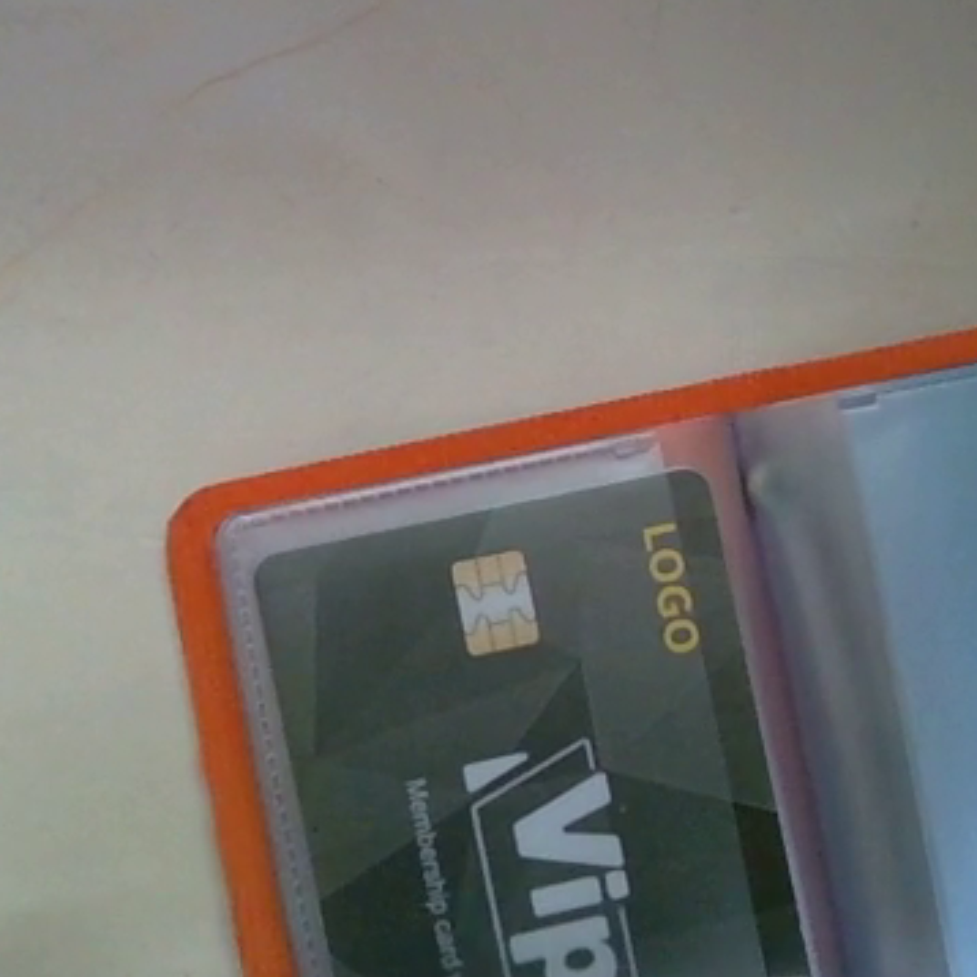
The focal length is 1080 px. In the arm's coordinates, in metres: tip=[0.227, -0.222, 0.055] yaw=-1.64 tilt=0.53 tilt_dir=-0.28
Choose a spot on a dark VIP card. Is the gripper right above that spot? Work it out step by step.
Dark VIP card: at (560, 926)
Where the gripper would land: (447, 772)
Offset right in the image ~ 0.012 m
Offset up in the image ~ -0.017 m
Image right, in the arm's axes = (cos(yaw), sin(yaw)) = (cos(-1.64), sin(-1.64)) = (-0.069, -0.998)
Image up, in the arm's axes = (-sin(yaw), cos(yaw)) = (0.998, -0.069)
Move = offset right * image right + offset up * image up = 0.012 * (-0.069, -0.998) + (-0.017) * (0.998, -0.069) = (-0.018, -0.011) m
Goal = tip + move = (0.227, -0.222) + (-0.018, -0.011) = (0.209, -0.233) m
Distance to move = sqrt((-0.018)**2 + (-0.011)**2) = 0.021 m
Lined up (within 0.02 m)? 0.021 >= 0.02, so no
